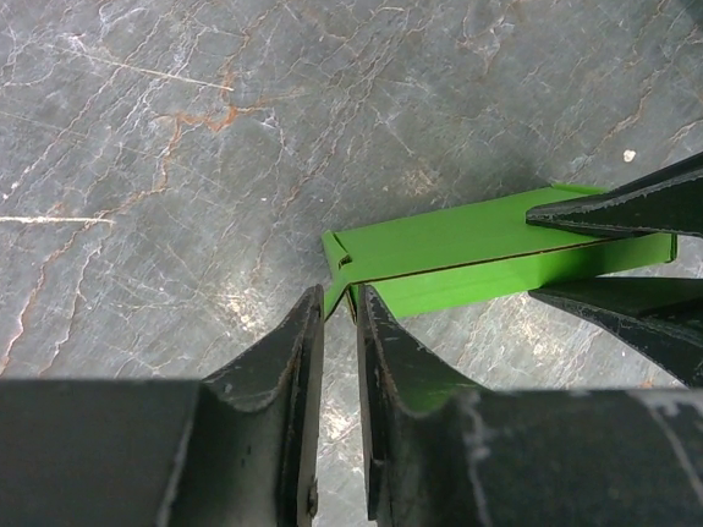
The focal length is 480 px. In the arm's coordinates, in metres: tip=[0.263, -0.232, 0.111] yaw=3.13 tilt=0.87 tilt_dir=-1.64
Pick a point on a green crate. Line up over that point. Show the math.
Green crate: at (473, 252)
Spot straight below the gripper: (335, 289)
Offset right in the picture: about 0.050 m
Offset up in the picture: about 0.013 m
Picture right, in the arm's axes = (cos(yaw), sin(yaw)) = (cos(3.13), sin(3.13)) = (-1.000, 0.012)
Picture up, in the arm's axes = (-sin(yaw), cos(yaw)) = (-0.012, -1.000)
Move = offset right * picture right + offset up * picture up = 0.050 * (-1.000, 0.012) + 0.013 * (-0.012, -1.000) = (-0.050, -0.012) m
Target = tip + move = (0.263, -0.232) + (-0.050, -0.012) = (0.213, -0.244) m
Distance to move = sqrt((-0.050)^2 + (-0.012)^2) = 0.051 m
Lined up before the move (within 0.02 m)? 0.051 >= 0.02, so no
